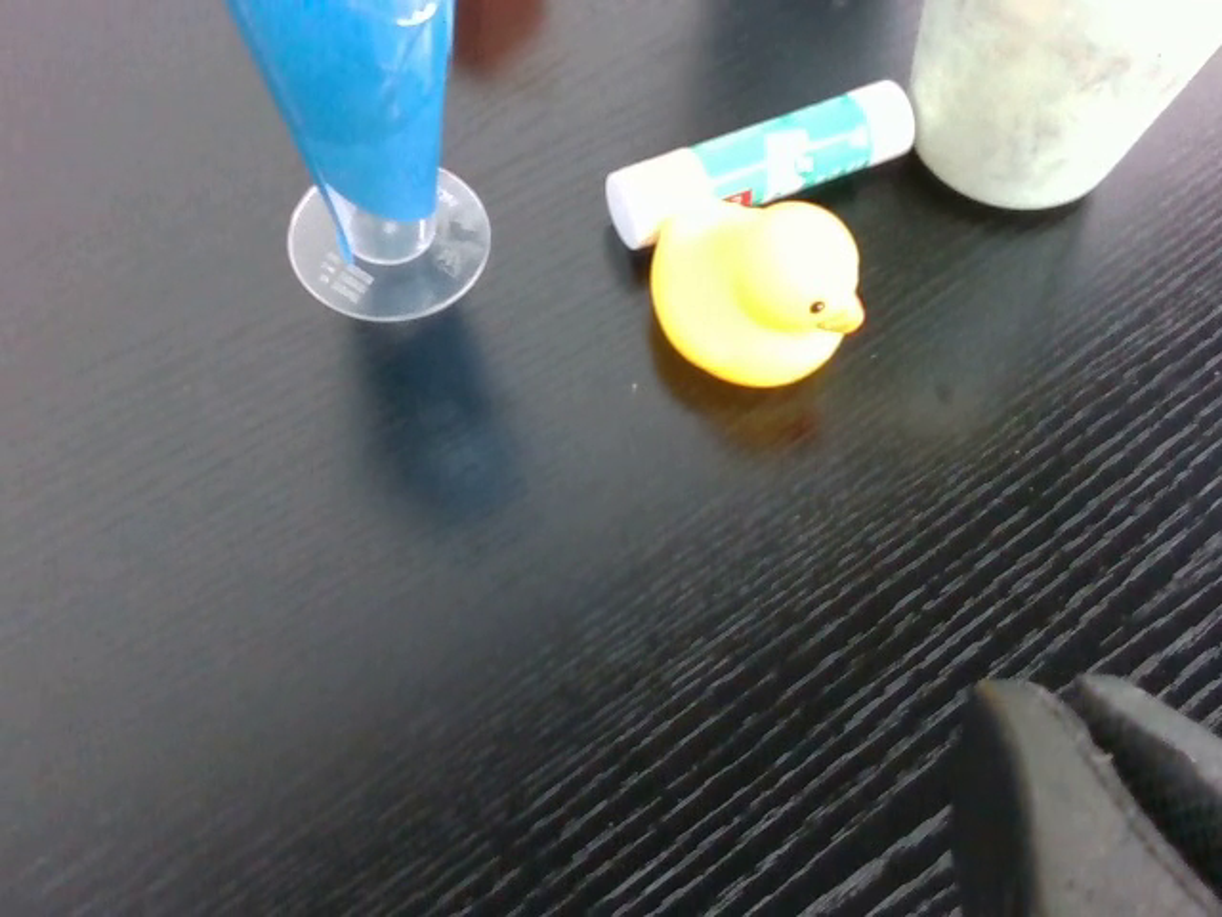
Can you estimate how wide the rubber duck actually is? No need to be exact. Spell it out. Answer: Five centimetres
In this picture, how far from the camera is the rubber duck? No need to be exact. Spell it out. Answer: Twenty-seven centimetres
